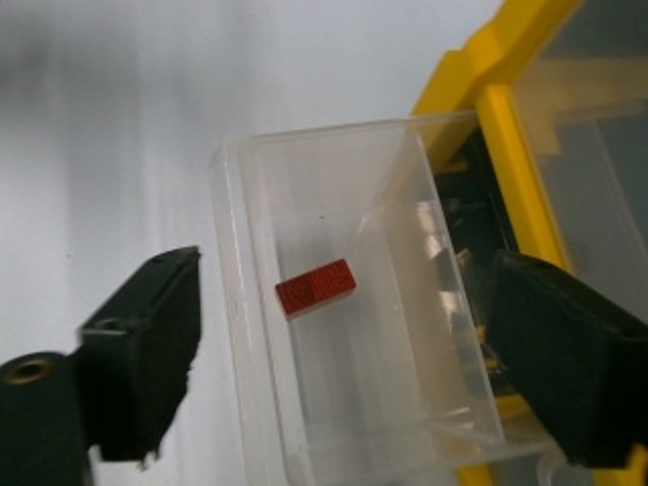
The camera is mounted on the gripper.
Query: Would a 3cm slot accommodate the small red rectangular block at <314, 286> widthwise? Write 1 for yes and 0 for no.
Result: 1
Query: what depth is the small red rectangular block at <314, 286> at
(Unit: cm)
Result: 20
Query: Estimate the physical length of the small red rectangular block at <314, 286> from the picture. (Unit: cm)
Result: 4
